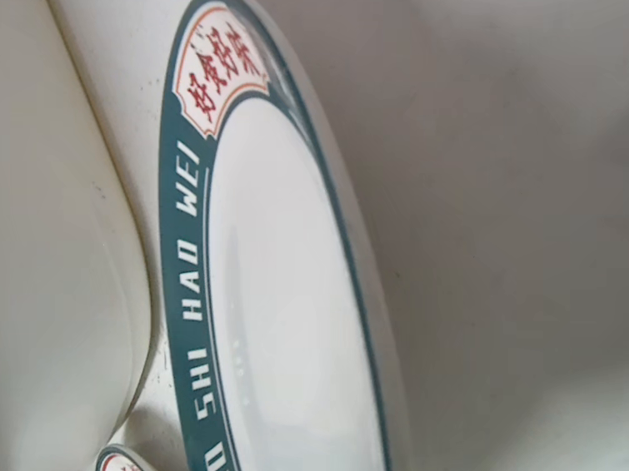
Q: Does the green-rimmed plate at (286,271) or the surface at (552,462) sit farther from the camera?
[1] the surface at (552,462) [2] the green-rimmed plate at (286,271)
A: 2
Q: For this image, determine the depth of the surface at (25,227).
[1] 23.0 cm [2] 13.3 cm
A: 1
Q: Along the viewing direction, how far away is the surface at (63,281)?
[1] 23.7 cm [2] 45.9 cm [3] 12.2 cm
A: 1
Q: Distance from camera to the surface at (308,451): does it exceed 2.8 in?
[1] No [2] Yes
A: 2
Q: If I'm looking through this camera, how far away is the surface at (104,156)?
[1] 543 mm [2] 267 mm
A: 2
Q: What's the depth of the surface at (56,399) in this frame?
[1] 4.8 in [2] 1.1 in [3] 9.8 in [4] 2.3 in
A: 3
